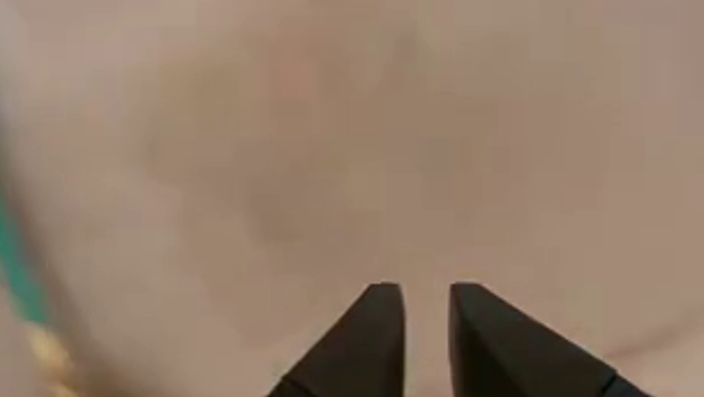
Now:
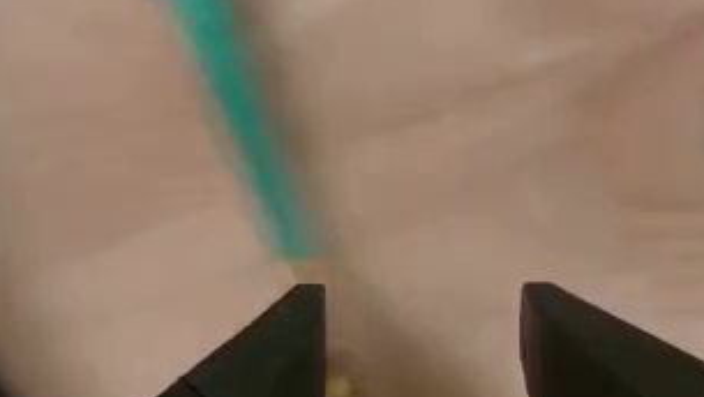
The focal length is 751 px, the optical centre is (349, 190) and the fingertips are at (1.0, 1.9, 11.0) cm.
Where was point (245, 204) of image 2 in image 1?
[2, 293]
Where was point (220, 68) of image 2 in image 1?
out of view
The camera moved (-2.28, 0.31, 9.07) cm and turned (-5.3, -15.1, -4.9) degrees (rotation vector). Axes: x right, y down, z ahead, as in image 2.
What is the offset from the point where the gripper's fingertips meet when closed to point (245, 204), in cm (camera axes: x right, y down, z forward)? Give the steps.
In image 1: (2, 293)
Lens distortion: small, but the parallax is too slight for a reliable depth
Estimated depth ≈ 13.2 cm
Right of the camera = (x - centre x) * depth / focal length = (245 - 349) * 13.2 / 751 = -1.8 cm
Down from the camera = (y - centre y) * depth / focal length = (204 - 190) * 13.2 / 751 = 0.2 cm
Offset = (right, down, depth) - fingertips = (-1.8, 0.2, 13.2) - (1.0, 1.9, 11.0) = (-2.8, -1.7, 2.2) cm
Is that point where the fingertips would close? no
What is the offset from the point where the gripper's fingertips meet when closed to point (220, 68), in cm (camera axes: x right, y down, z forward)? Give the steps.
In image 1: out of view, so can't triangulate
Estimated depth ≈ 12.5 cm
Right of the camera = (x - centre x) * depth / focal length = (220 - 349) * 12.5 / 751 = -2.1 cm
Down from the camera = (y - centre y) * depth / focal length = (68 - 190) * 12.5 / 751 = -2.0 cm
Offset = (right, down, depth) - fingertips = (-2.1, -2.0, 12.5) - (1.0, 1.9, 11.0) = (-3.1, -3.9, 1.5) cm
Is that point where the fingertips would close? no
